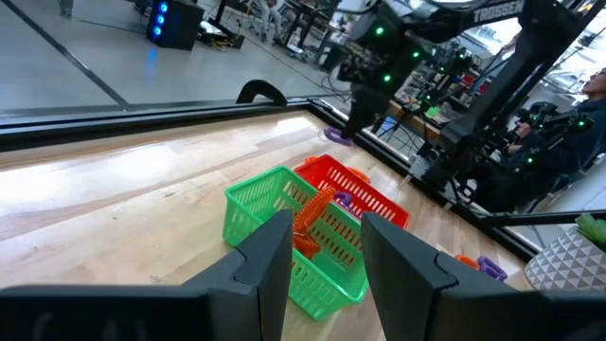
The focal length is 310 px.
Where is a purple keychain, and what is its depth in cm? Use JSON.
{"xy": [495, 269], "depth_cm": 53.2}
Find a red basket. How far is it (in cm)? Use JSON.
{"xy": [323, 171], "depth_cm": 46.2}
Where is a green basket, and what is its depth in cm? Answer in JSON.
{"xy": [329, 280], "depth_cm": 24.9}
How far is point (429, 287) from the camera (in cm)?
6.2
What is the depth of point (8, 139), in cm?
27.0
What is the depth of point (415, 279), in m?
0.068
